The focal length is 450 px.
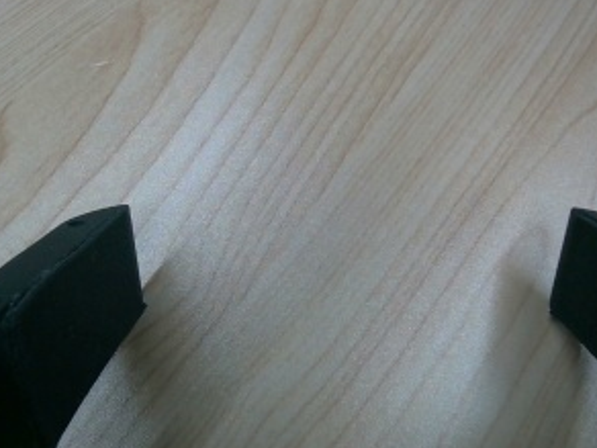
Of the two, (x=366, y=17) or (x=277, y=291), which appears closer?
(x=277, y=291)

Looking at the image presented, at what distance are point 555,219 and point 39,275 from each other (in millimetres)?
107

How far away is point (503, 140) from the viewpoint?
11.4 cm

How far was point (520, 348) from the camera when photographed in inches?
3.68

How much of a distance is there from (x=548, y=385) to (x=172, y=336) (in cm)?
8.0

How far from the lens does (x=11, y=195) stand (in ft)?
0.365

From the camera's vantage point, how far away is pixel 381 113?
0.388 ft

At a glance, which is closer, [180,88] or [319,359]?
[319,359]

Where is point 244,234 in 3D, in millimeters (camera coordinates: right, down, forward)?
(-13, 2, 105)

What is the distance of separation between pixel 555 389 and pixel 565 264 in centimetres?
2.7

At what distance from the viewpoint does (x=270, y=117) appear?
0.119 meters

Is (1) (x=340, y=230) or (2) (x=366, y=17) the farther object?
(2) (x=366, y=17)

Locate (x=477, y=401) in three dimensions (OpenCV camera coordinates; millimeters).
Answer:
(37, 36, 90)

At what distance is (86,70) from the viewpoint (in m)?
0.126

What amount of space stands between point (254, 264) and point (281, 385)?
2.7cm

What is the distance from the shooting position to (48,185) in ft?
0.368

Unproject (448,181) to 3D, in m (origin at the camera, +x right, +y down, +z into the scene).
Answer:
(0.037, -0.011, 0.110)

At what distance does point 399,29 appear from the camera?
0.130 metres

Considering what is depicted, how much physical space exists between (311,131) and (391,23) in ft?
0.150

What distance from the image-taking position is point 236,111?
0.392 feet
